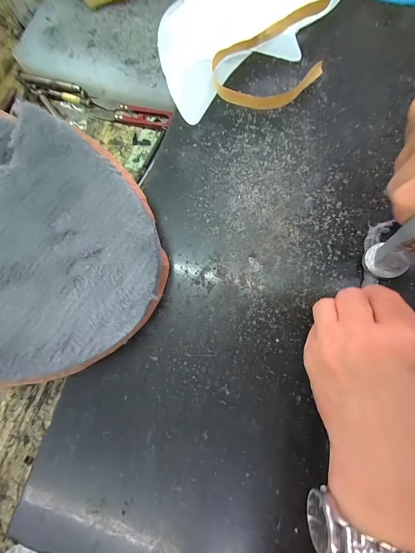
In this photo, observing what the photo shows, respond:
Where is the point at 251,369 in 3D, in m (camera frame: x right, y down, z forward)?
(0.036, 0.076, 0.186)

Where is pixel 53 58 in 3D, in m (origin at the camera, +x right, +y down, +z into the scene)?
(-0.179, -0.253, 0.264)

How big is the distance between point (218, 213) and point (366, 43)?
0.850 ft

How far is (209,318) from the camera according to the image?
0.646 ft

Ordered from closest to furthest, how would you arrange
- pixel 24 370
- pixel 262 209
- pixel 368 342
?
pixel 368 342 → pixel 24 370 → pixel 262 209

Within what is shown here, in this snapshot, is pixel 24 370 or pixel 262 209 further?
pixel 262 209

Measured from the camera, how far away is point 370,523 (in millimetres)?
108

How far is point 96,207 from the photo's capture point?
0.18m

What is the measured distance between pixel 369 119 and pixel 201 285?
9.35 inches

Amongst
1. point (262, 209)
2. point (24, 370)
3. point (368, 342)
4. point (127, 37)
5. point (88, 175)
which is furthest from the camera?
point (127, 37)

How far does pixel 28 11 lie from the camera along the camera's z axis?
0.27 metres

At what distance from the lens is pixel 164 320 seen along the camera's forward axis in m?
0.20

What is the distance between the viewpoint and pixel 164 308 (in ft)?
0.66

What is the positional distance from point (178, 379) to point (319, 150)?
25.1 centimetres

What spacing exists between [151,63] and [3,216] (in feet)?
0.74

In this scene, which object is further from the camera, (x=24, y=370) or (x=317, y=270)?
(x=317, y=270)

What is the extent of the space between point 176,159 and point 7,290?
7.29 inches

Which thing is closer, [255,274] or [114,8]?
[255,274]

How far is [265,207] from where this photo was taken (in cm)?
21.6

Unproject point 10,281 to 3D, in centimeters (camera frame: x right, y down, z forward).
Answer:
(-15.0, 0.4, 17.4)

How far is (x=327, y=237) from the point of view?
20.7cm

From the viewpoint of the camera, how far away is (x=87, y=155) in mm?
186

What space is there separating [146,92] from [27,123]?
0.13 m
